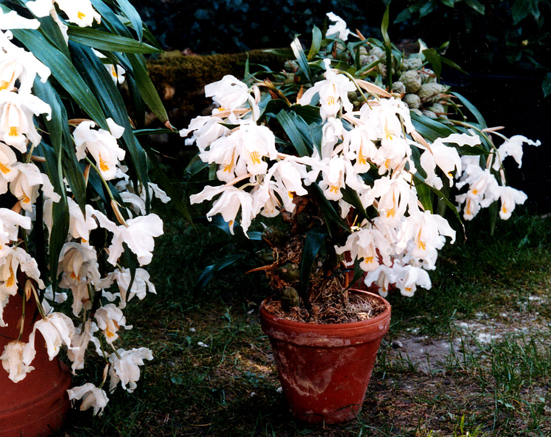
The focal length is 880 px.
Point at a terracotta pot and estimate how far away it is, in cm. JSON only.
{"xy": [325, 364], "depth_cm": 137.9}
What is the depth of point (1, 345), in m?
1.302
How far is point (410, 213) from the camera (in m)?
1.221
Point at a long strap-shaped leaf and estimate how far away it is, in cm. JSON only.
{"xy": [111, 105], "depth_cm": 121.7}
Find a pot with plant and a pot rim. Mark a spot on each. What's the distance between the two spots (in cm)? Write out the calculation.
Pot with plant: at (342, 197), depth ≈ 125.2 cm
Pot rim: at (329, 324), depth ≈ 135.6 cm
Gap in the image plane ≈ 19.6 cm
Depth gap = 135.6 − 125.2 = 10.4 cm
Distance = √(gap in the image plane² + depth gap²) = √(19.6² + 10.4²) = 22.2 cm
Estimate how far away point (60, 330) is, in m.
1.256
